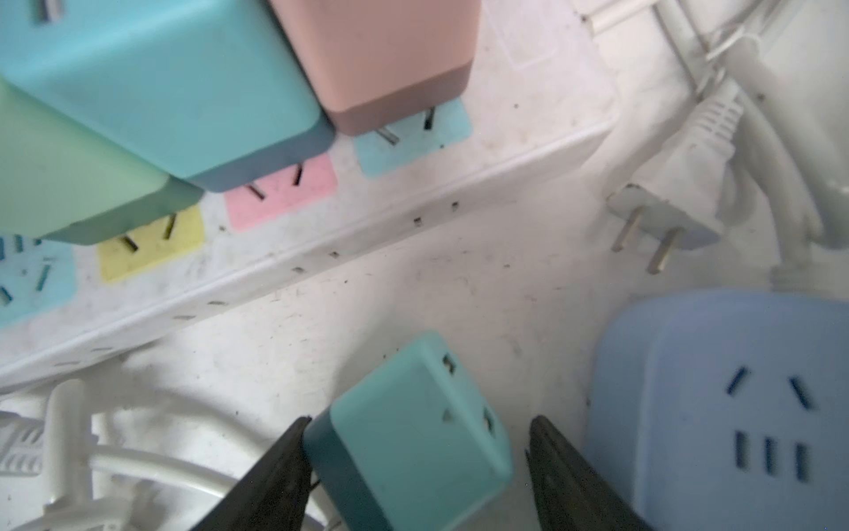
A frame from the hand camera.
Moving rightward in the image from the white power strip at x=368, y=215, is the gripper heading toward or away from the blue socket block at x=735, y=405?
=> toward
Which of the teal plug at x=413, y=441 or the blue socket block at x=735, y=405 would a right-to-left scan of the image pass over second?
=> the teal plug
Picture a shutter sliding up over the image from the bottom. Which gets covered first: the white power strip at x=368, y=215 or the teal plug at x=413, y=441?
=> the teal plug
